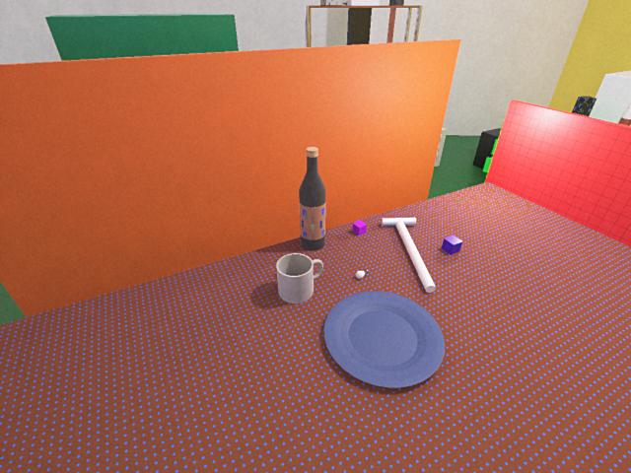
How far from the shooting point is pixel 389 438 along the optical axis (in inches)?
22.44

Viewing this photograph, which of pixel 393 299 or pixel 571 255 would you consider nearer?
pixel 393 299

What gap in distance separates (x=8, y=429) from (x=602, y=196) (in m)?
1.576

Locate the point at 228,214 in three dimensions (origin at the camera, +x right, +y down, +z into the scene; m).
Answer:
(-0.329, -0.084, 1.264)

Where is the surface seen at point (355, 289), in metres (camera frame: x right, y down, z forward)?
(0.103, 0.137, 0.869)

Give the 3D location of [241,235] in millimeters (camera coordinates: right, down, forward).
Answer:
(-297, -6, 1337)

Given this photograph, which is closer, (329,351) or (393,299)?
(329,351)

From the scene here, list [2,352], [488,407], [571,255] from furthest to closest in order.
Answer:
[571,255] → [2,352] → [488,407]

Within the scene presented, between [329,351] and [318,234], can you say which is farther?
[318,234]

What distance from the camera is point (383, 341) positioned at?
2.392ft

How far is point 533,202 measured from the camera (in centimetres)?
124.9

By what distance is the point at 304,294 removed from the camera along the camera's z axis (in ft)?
2.685

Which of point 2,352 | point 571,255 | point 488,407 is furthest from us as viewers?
point 571,255

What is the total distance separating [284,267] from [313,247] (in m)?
0.164

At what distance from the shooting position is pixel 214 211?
1231 mm

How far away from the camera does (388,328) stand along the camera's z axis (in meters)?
0.758

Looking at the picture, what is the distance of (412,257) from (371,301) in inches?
8.39

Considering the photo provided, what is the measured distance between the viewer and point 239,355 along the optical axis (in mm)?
705

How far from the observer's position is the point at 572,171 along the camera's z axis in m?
1.108

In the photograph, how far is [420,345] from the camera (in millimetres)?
718

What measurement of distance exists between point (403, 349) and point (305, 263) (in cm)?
31.0

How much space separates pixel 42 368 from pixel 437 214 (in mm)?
1155

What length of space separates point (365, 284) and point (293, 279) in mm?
211
